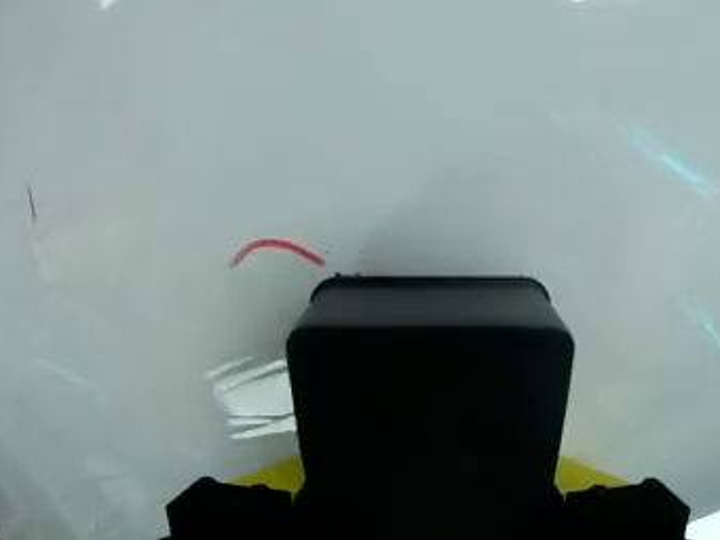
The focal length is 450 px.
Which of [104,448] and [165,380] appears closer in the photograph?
[165,380]

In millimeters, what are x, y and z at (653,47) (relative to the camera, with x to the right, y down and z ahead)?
(61, -50, 72)

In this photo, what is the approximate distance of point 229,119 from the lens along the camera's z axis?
10.2 cm

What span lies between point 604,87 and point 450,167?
38 millimetres

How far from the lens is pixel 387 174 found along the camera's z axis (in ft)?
0.313

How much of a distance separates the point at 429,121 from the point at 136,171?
0.270ft

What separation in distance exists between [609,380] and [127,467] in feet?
0.573

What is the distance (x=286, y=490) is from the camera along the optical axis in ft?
0.292

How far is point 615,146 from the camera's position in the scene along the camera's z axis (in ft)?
0.263

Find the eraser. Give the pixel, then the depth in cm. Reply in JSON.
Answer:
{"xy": [427, 454], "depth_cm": 7.5}

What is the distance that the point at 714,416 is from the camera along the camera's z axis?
0.283 ft

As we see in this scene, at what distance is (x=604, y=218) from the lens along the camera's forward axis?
8.5 cm

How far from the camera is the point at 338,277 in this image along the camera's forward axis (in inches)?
4.09

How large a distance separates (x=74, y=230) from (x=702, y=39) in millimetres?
184

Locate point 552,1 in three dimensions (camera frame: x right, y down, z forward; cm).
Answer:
(3.9, -5.8, 7.6)

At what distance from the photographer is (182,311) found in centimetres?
12.0

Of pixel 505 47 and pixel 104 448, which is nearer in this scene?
pixel 505 47
